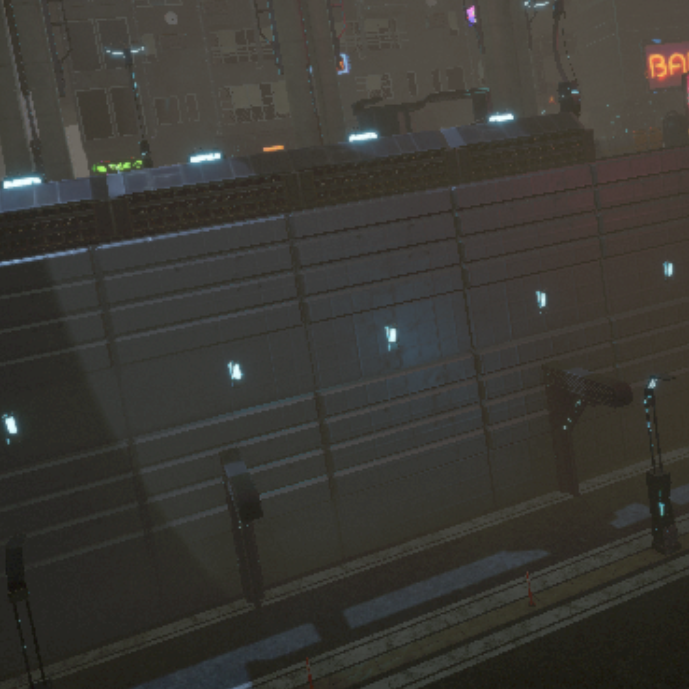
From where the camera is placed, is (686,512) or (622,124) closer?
(686,512)

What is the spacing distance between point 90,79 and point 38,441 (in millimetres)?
16095

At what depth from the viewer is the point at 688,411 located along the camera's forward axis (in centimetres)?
2600

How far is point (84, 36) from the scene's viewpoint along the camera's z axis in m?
24.1

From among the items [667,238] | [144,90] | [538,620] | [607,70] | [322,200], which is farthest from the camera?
[607,70]

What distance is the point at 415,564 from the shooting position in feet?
69.1

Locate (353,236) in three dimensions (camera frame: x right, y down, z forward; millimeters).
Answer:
(279, -3719, 19618)

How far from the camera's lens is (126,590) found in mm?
19492

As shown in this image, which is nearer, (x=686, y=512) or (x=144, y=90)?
(x=686, y=512)

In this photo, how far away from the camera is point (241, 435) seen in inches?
772

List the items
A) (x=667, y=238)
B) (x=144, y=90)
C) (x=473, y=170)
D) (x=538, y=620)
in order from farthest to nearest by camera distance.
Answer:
(x=144, y=90) > (x=667, y=238) > (x=473, y=170) > (x=538, y=620)

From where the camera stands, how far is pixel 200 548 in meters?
20.0

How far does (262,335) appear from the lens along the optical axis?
1943 centimetres

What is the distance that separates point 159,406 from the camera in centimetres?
1876

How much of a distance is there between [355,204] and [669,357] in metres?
14.6

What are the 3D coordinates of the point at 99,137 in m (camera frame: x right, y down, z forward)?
(-10.99, -9.35, 25.14)

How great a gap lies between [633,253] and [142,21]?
24040 millimetres

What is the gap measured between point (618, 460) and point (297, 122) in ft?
60.5

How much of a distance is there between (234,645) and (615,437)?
52.4 feet

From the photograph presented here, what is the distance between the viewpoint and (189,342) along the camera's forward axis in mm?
18476

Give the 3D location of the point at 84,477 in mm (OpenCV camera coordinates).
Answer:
(-7750, 3778, 18210)

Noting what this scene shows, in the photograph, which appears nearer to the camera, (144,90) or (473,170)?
(473,170)

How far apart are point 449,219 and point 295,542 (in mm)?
12095
